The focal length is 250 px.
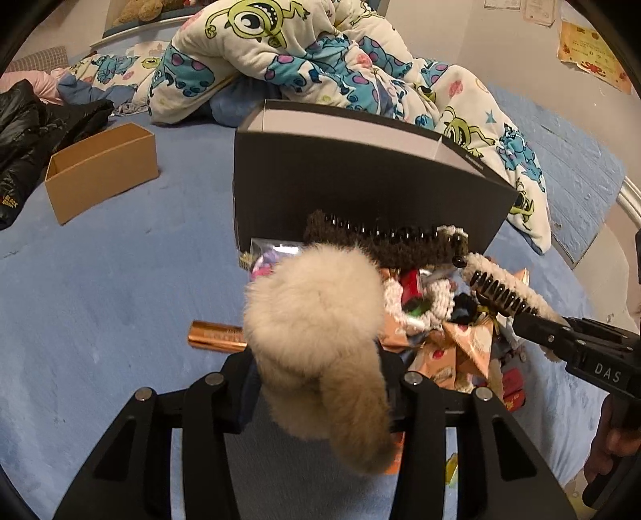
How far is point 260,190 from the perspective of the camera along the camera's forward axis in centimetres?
19.3

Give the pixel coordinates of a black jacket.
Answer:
[28, 132]

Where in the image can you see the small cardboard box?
(100, 168)

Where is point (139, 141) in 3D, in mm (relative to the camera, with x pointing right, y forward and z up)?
(-265, 267, 193)

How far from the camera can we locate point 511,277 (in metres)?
0.15

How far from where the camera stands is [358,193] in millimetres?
198

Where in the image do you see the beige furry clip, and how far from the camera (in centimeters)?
[317, 320], 8.2 centimeters

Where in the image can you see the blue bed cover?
(100, 288)

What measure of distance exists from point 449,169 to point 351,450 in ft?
0.72

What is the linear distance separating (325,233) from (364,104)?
1.696ft

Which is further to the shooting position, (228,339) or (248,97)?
(248,97)

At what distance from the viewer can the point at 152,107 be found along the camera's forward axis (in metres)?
0.48

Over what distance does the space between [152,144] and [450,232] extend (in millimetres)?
429

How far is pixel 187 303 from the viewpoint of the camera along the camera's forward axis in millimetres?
191

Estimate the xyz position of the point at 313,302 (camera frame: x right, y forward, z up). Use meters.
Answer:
(0.000, 0.085, -0.012)

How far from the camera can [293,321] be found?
8.1cm

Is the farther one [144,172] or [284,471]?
[144,172]

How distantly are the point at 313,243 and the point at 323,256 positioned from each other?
0.10 m

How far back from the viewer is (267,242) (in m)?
0.21

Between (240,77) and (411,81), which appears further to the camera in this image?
(411,81)

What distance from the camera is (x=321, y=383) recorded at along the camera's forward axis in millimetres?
78
